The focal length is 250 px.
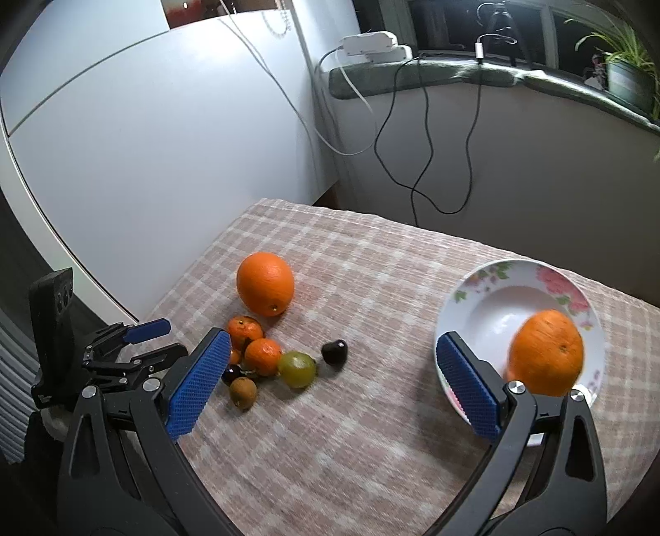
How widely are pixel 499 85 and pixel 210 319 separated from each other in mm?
609

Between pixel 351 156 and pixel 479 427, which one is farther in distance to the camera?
pixel 351 156

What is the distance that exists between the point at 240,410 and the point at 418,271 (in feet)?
0.793

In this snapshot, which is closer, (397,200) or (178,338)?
(178,338)

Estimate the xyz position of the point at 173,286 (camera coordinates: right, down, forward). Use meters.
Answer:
(-0.268, 0.044, 0.369)

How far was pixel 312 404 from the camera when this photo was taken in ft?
0.661

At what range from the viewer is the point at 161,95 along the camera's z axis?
272 millimetres

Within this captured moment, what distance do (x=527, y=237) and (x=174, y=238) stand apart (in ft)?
2.477

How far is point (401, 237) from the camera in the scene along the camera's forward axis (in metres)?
0.321

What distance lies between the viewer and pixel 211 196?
42.1 centimetres

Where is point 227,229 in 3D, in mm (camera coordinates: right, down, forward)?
(-193, -57, 440)

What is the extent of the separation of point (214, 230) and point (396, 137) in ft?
1.398

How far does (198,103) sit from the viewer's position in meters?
0.333

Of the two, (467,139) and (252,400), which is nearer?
(252,400)

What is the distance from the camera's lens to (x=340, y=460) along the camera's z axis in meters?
0.159

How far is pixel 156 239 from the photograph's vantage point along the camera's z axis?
351mm

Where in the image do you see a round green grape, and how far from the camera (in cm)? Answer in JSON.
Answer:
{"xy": [297, 368], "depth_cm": 20.7}

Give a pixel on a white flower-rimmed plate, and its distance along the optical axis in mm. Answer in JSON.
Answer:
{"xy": [487, 297], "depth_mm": 210}

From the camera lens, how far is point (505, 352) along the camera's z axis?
7.10 inches

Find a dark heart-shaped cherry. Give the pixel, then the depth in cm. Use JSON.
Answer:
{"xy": [334, 351], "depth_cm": 21.7}
